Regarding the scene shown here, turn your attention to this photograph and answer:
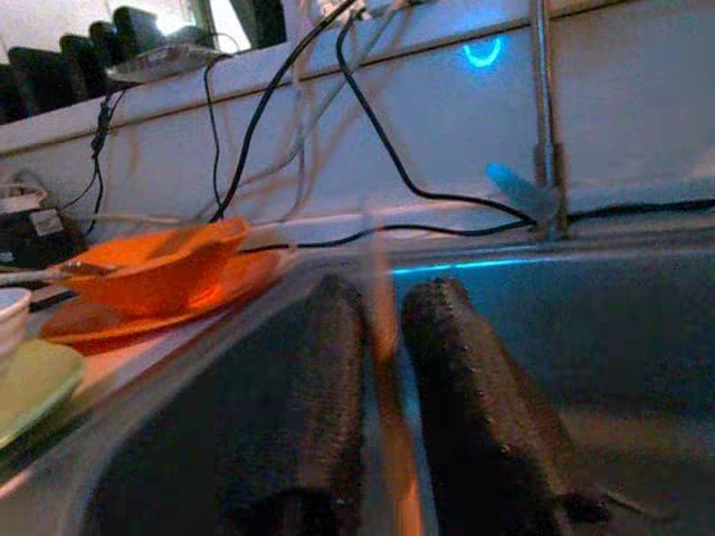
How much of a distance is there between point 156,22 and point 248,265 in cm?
41.9

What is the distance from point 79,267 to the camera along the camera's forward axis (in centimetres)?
38.1

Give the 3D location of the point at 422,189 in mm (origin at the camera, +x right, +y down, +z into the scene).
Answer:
(73, -80, 497)

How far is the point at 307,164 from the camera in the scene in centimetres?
53.6

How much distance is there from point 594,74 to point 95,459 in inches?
19.08

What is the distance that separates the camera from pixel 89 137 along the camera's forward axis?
0.628m

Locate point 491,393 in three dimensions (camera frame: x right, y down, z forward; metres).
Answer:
(0.019, 0.019, 0.063)

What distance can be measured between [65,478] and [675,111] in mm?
528

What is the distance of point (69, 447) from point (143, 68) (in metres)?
0.432

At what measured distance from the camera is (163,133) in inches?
22.91

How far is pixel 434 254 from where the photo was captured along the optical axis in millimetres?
456

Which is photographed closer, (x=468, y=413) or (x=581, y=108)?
(x=468, y=413)

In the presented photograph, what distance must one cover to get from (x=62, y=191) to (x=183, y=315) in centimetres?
45.7

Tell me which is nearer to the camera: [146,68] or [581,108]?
[581,108]

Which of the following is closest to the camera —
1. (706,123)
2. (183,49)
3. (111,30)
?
(706,123)

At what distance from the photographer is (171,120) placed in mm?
570

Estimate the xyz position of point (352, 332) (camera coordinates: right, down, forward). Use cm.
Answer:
(-0.1, 1.3, 7.8)

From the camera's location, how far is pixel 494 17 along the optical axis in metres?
0.407

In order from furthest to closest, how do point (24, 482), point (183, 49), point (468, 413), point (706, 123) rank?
point (183, 49) → point (706, 123) → point (24, 482) → point (468, 413)

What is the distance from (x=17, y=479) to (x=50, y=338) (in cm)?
18.1

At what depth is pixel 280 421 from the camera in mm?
60

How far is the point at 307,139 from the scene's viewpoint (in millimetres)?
523

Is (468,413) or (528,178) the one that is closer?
(468,413)
